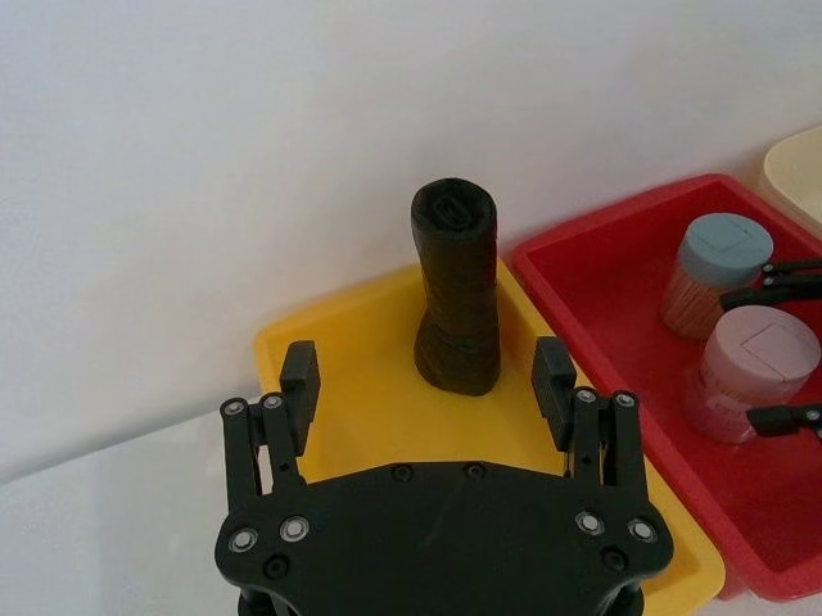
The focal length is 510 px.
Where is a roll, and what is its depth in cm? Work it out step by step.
Position in the image: (456, 295)
Edge pixels: (424, 288), (496, 286)
Span in the image = sqrt((496 - 424)**2 + (288 - 286)**2) = 72 px
True span ~ 4.0 cm
Distance = focal length * true span / span in the image = 510 * 4.0 / 72 = 28.3 cm
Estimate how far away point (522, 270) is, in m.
0.354
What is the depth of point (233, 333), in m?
0.366
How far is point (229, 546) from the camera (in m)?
0.102
